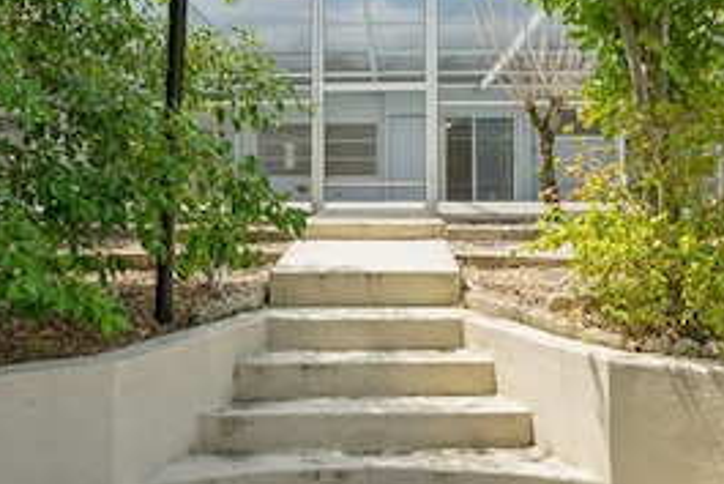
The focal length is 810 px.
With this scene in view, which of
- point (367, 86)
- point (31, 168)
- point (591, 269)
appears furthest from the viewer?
point (367, 86)

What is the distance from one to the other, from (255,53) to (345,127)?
715cm

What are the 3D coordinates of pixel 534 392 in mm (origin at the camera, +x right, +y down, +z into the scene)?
(731, 631, 3506)

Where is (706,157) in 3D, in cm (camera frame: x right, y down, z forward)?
(132, -33, 311)

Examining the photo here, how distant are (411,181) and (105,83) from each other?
8440 millimetres

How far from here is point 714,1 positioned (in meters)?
3.35

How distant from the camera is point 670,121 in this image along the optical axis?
3.19m

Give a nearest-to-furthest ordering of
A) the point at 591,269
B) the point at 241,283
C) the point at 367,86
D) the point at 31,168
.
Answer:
the point at 31,168 < the point at 591,269 < the point at 241,283 < the point at 367,86

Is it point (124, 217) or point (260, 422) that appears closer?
point (124, 217)

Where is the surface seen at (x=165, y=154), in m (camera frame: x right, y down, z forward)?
(-0.71, -0.32, 2.91)

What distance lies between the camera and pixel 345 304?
14.4 ft

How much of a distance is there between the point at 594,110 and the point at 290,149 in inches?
324

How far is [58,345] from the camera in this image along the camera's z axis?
3270mm

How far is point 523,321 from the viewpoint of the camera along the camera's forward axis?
384 cm

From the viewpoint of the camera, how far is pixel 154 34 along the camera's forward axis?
366 centimetres

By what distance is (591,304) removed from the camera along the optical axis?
141 inches

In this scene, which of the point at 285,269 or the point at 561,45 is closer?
the point at 285,269

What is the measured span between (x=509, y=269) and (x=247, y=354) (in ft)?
6.38

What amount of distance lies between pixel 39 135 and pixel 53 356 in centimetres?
86

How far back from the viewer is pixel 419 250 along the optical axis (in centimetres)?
549

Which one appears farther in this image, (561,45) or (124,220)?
(561,45)

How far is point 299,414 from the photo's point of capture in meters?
3.52

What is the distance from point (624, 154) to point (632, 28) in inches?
21.0
